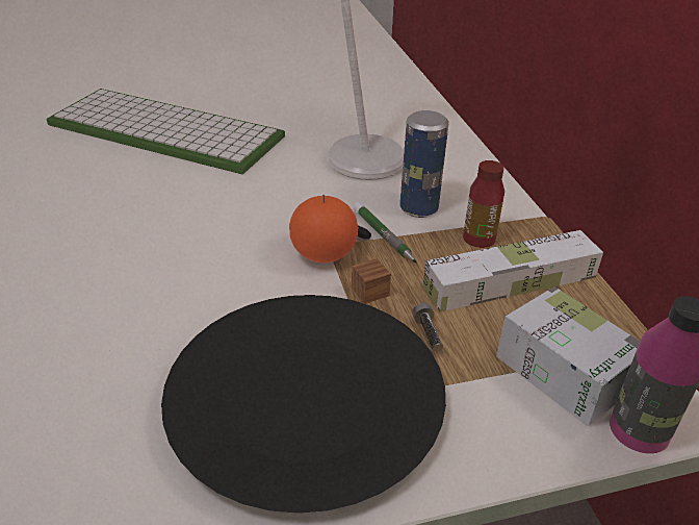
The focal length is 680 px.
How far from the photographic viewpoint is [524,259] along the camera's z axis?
30.53 inches

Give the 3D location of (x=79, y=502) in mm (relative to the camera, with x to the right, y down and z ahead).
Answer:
(-224, 199, 566)

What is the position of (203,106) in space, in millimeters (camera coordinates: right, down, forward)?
(-249, -266, 1163)

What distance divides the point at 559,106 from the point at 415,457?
3.408 feet

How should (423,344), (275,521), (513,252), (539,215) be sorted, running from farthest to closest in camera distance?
(539,215) → (513,252) → (423,344) → (275,521)

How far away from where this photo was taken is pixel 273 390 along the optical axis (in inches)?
26.00

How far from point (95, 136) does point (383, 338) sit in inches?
24.56

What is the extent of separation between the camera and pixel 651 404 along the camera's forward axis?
0.580m

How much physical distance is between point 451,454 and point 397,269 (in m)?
0.269

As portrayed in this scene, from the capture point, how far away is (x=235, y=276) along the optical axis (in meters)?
0.804

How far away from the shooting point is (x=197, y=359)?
677mm

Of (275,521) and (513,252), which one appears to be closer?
(275,521)

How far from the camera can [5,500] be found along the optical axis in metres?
0.566

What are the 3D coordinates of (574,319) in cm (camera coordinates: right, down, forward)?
(22.3, 5.6, 67.0)

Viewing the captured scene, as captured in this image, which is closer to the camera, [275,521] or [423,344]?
[275,521]

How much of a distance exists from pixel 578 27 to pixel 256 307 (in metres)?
0.938

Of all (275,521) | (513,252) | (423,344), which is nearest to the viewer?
(275,521)

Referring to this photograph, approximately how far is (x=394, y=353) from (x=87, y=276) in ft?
1.231

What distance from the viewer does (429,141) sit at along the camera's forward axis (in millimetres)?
836

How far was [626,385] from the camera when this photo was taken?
0.603m

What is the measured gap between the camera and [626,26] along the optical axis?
1172 mm

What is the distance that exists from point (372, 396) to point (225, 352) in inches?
6.19
